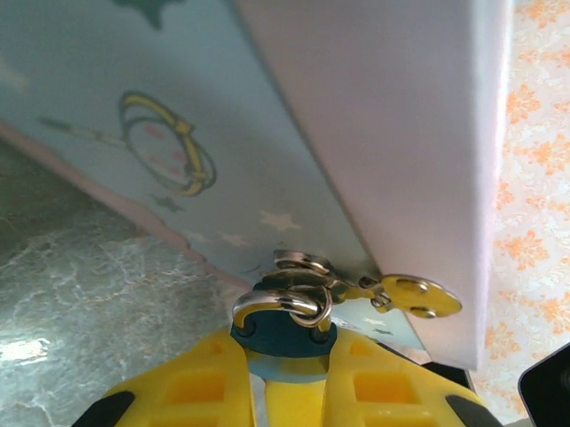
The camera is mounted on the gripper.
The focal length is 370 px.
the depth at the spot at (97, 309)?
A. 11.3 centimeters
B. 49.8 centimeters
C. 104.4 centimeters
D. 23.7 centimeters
A
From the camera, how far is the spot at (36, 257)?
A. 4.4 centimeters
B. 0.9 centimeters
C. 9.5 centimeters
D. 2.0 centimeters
C
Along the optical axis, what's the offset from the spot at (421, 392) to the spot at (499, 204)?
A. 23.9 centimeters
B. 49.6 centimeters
B
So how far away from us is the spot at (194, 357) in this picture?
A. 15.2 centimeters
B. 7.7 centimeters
B
